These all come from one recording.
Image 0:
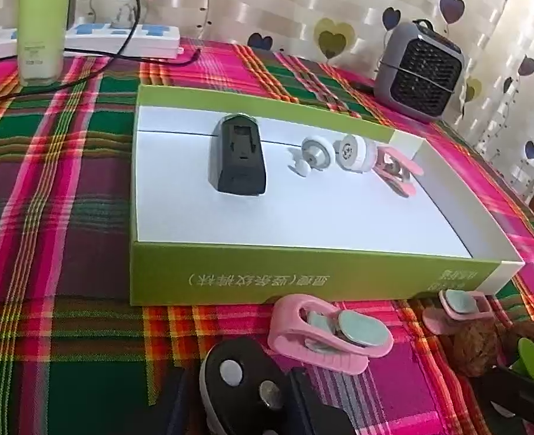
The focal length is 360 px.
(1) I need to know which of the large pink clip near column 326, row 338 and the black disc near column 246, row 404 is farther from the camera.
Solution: the large pink clip
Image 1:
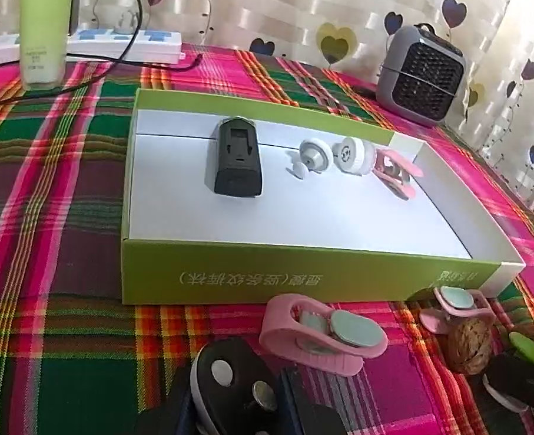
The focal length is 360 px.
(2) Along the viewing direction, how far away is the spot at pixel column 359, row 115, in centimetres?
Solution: 41.8 cm
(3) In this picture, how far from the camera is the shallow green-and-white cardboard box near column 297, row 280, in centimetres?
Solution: 14.6 cm
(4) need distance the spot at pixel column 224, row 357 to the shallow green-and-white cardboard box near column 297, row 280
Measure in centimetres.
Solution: 5.0 cm
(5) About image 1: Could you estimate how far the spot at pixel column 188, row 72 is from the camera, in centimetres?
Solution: 37.6 cm
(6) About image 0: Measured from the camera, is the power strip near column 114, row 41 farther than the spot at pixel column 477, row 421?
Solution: yes
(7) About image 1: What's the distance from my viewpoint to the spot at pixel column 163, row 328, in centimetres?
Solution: 13.2 cm
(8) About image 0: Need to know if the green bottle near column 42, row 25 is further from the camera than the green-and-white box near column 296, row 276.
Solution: yes
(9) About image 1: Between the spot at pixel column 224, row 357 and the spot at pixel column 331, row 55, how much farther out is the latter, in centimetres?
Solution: 49.2 cm
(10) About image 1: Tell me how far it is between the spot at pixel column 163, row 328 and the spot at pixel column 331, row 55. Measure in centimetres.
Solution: 59.6 cm
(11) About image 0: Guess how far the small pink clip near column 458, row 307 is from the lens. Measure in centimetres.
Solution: 16.5 cm
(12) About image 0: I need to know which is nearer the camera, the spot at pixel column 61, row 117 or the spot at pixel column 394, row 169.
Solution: the spot at pixel column 61, row 117
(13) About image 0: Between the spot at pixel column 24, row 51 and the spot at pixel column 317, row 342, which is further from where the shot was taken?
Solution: the spot at pixel column 24, row 51
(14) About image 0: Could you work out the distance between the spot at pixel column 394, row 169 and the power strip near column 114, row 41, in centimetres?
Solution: 31.9 cm
